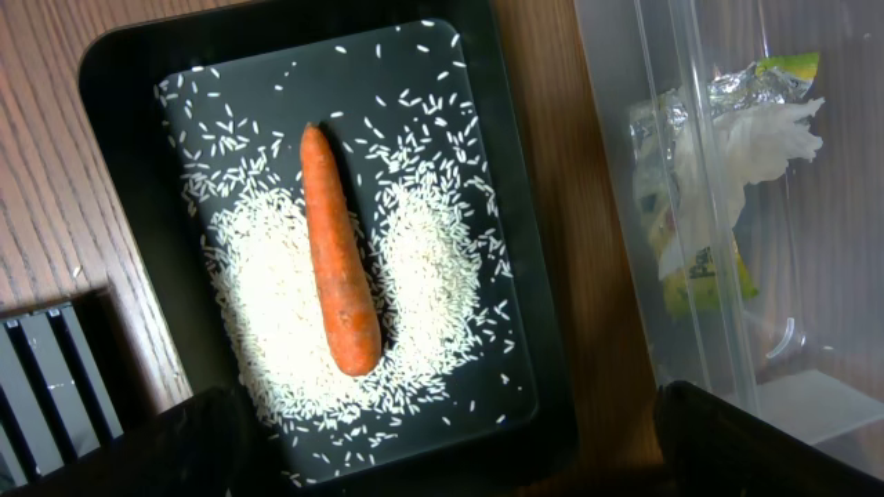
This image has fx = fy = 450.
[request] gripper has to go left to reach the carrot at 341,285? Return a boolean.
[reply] true
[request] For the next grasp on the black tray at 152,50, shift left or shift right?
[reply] left
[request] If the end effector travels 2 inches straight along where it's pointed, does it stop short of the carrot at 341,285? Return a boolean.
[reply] true
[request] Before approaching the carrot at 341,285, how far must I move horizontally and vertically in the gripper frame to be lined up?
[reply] 2 inches to the left and 2 inches down
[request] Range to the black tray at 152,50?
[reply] 8 inches
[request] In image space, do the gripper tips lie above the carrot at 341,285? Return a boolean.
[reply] false
